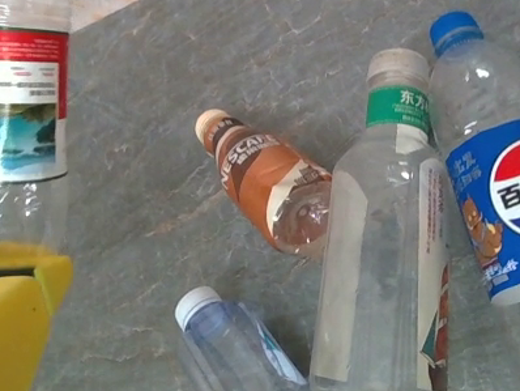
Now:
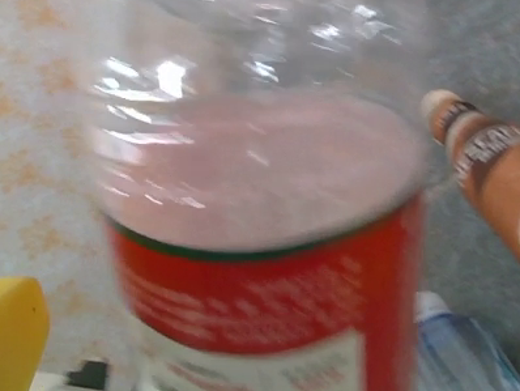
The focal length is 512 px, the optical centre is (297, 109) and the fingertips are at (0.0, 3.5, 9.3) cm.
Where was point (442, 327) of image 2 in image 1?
[212, 314]
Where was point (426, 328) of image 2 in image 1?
[198, 320]
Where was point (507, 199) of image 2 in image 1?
[257, 193]
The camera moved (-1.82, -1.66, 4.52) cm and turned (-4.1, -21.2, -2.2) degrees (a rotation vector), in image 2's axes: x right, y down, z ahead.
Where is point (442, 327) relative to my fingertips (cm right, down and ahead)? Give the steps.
Same point in image 1: (212, 314)
Lens distortion: small
Without the rotation = (212, 314) rotated by (4.1, 21.2, 2.2) degrees = (396, 274)
Shift in y = 274 - 327 = -53 px
Pixels from centre = 274 - 109 = 165 px
Depth = (focal length * move down - pixels from centre * move ahead) / shift = (512 * (-1.66) - 165 * 4.52) / (-53) = (-849.92 - 745.8) / (-53) = -1595.72 / (-53) = 30.1 cm
Right of the camera = (x - centre x) * depth / focal length = (442 - 297) * 30.1 / 512 = 8.5 cm
Down from the camera = (y - centre y) * depth / focal length = (327 - 109) * 30.1 / 512 = 12.8 cm
Offset = (right, down, depth) - fingertips = (8.5, 12.8, 30.1) - (0.0, 3.5, 9.3) = (8.5, 9.3, 20.8) cm
Between the fingers? no
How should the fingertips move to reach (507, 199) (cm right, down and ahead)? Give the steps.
Same point in image 1: (257, 193)
Lens distortion: small
Without the rotation = (257, 193) rotated by (4.1, 21.2, 2.2) degrees = (448, 160)
Shift in x = 448 - 507 = -59 px
Pixels from centre = 448 - 297 = 151 px
Depth = (focal length * move right - pixels from centre * move ahead) / shift = (512 * (-1.82) - 151 * 4.52) / (-59) = (-931.84 - 682.52) / (-59) = -1614.36 / (-59) = 27.4 cm
Right of the camera = (x - centre x) * depth / focal length = (507 - 297) * 27.4 / 512 = 11.2 cm
Down from the camera = (y - centre y) * depth / focal length = (199 - 109) * 27.4 / 512 = 4.8 cm
Offset = (right, down, depth) - fingertips = (11.2, 4.8, 27.4) - (0.0, 3.5, 9.3) = (11.2, 1.3, 18.1) cm
Between the fingers? no
